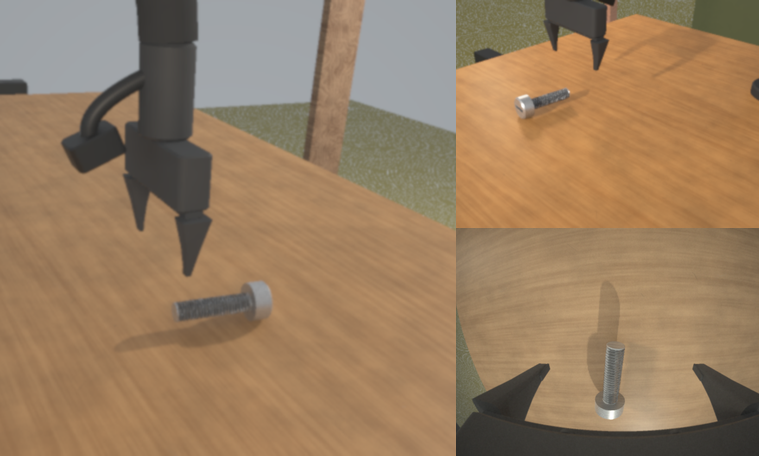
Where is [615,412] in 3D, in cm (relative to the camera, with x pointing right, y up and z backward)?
(0.9, -8.5, -18.2)

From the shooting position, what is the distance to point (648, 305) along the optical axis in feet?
0.54

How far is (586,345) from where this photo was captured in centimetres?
19.0

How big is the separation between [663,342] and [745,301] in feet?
0.40

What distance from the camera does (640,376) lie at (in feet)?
0.65

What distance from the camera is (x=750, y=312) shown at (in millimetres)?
147

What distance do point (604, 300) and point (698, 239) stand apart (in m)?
0.12

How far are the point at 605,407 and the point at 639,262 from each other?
166 mm

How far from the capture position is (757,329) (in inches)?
6.03

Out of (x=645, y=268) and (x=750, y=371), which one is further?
(x=750, y=371)

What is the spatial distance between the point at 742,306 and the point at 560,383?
26.4 cm

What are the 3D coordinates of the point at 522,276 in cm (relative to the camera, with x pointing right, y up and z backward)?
(-10.3, 7.7, -16.4)

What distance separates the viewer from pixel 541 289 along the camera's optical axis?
16.9 cm

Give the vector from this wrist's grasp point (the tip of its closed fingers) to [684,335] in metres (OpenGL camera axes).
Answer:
(0.080, 0.024, -0.070)

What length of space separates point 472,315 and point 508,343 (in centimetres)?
8.7

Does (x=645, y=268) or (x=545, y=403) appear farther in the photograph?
(x=545, y=403)

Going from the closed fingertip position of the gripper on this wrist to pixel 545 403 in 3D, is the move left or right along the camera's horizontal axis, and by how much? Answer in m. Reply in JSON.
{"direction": "left", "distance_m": 0.112}

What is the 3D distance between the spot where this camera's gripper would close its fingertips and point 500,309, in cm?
18.6

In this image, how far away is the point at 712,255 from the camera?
5.16 inches

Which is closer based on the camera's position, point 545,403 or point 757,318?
point 757,318

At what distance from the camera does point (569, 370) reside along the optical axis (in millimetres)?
207

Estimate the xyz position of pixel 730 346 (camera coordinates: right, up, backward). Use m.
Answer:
(0.161, -0.006, -0.169)

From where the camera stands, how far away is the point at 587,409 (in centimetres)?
23.3

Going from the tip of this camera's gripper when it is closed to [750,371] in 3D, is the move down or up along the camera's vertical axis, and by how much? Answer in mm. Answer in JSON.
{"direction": "down", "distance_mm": 31}
